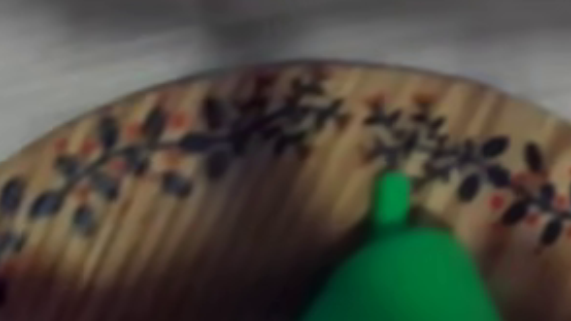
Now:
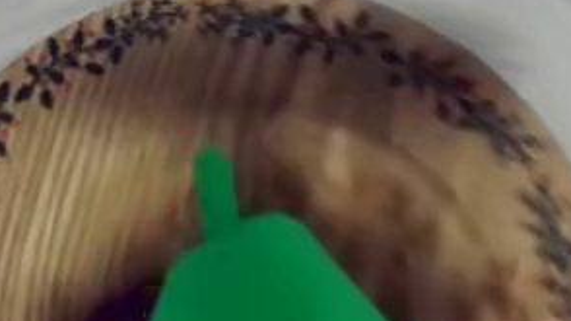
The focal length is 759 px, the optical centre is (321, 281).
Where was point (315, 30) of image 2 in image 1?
[540, 188]
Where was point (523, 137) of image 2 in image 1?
out of view
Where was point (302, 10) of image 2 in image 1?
[526, 151]
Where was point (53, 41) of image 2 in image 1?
[106, 120]
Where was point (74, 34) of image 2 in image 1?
[145, 113]
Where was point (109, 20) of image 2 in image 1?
[210, 100]
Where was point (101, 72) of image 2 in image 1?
[183, 193]
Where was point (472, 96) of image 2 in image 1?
out of view
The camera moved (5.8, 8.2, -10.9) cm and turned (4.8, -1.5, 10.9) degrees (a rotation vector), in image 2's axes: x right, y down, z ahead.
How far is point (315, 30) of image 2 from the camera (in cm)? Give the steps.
In image 1: (540, 188)
Lens distortion: too large to triangulate
Depth by eye: about 29.1 cm
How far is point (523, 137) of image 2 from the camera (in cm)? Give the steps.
In image 1: out of view, so can't triangulate
Depth by eye: about 29.8 cm
